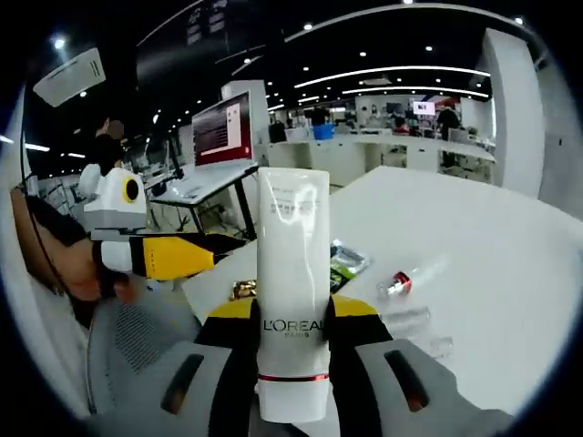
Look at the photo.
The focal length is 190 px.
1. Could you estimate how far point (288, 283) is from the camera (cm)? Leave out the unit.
10.0
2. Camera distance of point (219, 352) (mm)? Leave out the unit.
56
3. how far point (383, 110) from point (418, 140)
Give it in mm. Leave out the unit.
2968
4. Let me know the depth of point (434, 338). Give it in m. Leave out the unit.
0.191
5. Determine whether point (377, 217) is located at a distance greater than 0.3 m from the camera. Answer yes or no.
yes
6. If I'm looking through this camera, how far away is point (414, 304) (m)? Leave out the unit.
0.262
